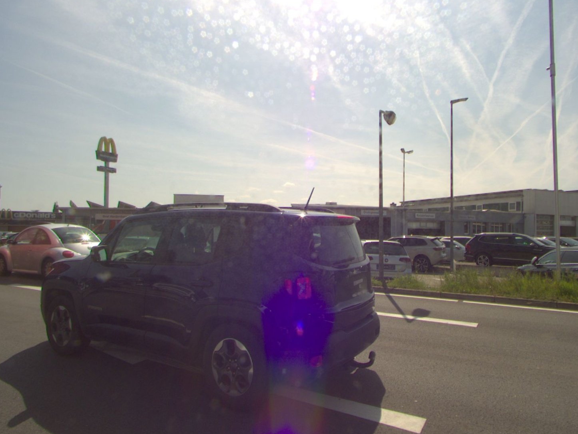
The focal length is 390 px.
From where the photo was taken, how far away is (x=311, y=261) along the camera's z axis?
3.11m

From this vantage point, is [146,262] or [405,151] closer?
[146,262]

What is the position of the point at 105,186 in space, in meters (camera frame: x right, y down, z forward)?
(-24.74, -3.92, 53.96)

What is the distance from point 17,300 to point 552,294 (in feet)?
33.3

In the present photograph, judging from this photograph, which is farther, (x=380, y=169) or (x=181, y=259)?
(x=380, y=169)

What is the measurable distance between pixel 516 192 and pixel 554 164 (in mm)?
48076

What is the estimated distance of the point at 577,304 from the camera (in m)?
6.79

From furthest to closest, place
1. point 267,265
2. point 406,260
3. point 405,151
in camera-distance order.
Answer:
point 405,151 > point 406,260 > point 267,265

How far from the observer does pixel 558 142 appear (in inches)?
332

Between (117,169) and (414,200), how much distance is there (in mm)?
46948

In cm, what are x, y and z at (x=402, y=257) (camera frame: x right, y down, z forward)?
(325, 111, 1107)

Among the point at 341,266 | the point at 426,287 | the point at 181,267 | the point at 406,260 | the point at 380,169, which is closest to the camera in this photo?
the point at 341,266

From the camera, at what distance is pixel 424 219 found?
1594 inches

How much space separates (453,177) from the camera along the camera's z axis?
1911cm

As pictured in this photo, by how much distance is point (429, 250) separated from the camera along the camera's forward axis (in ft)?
63.9

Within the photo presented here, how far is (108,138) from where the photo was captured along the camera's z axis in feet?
178

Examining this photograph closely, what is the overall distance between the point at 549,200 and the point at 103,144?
57.4 metres

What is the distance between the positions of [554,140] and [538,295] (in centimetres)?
337

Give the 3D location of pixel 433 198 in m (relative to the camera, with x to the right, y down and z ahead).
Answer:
(23.30, -2.77, 62.73)

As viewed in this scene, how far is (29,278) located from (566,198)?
5640 cm

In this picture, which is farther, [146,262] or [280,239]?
[146,262]

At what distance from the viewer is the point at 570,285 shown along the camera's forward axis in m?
7.21

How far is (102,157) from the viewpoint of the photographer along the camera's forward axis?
53221 millimetres
